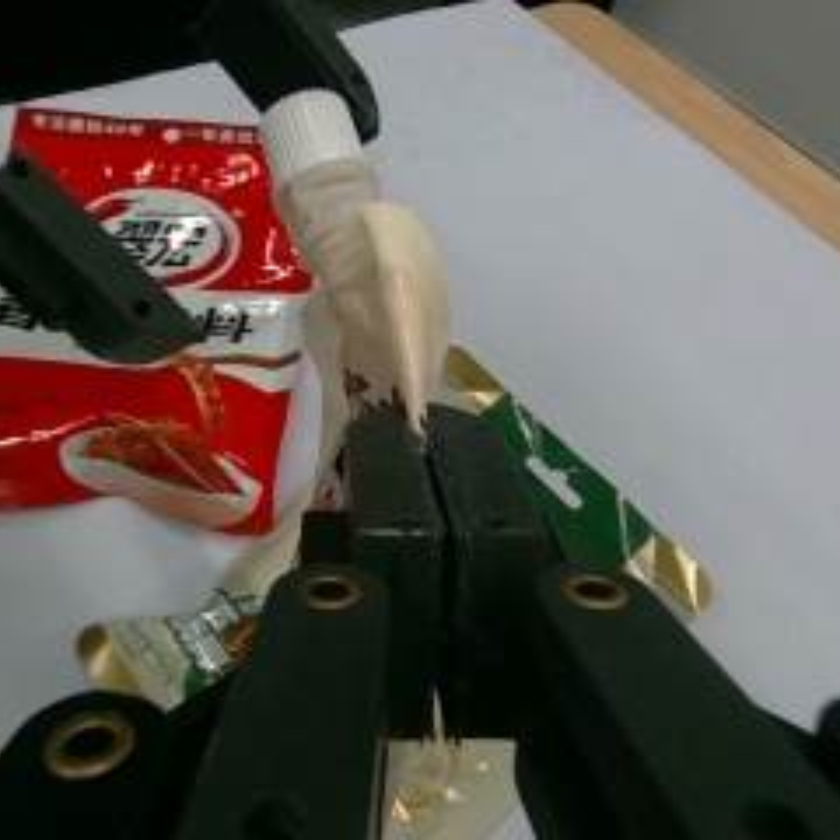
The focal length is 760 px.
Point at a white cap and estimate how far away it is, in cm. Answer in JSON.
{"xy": [309, 134], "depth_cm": 12.3}
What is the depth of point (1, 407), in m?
0.28
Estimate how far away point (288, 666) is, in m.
0.06
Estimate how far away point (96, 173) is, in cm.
38.0
